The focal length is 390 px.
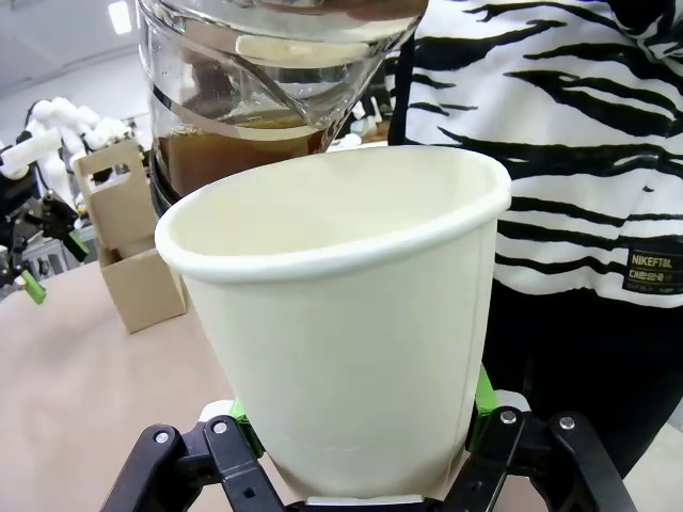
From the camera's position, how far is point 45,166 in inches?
61.50

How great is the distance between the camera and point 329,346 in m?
0.065

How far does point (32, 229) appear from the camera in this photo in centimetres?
35.4

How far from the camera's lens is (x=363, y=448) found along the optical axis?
0.080 m

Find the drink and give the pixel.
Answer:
[220, 159]

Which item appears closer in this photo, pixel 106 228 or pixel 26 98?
pixel 106 228

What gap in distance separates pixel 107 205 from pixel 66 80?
19.786 ft

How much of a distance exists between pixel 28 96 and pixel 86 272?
19.629 ft

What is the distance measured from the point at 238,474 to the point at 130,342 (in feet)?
1.328

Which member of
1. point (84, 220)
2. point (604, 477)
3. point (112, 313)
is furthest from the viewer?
point (84, 220)

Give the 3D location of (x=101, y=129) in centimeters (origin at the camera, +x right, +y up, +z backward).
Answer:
(-132.1, 74.5, -176.4)

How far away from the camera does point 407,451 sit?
83 mm

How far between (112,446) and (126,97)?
6.064m

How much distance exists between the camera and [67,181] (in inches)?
67.03

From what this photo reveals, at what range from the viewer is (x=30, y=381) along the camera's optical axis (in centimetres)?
34.7

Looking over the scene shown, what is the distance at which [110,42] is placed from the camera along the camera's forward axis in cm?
410.8

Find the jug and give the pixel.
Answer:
[266, 84]

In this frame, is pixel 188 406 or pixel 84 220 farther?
pixel 84 220

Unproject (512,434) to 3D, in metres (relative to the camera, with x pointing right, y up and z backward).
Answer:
(0.044, -0.043, -0.086)
